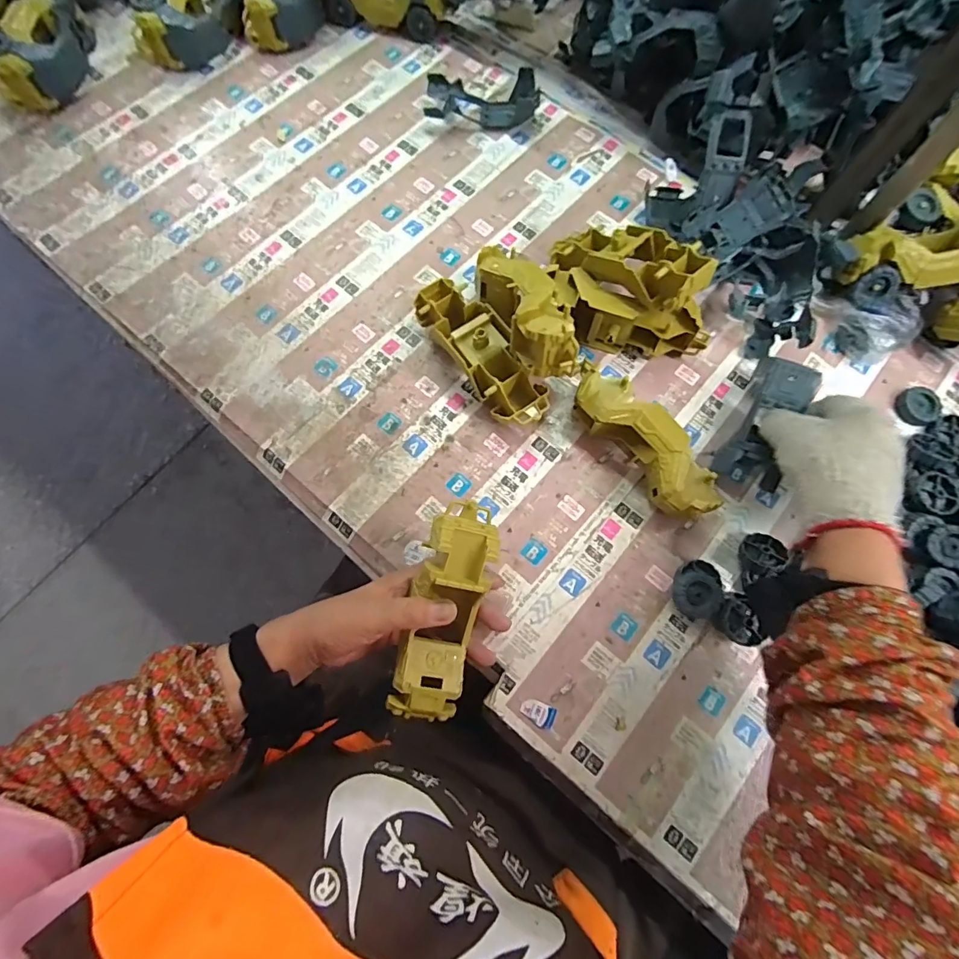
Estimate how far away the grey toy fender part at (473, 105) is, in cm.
56.6
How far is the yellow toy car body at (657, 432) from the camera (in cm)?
42.9
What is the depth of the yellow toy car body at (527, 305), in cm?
42.9
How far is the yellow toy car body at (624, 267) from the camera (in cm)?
43.8
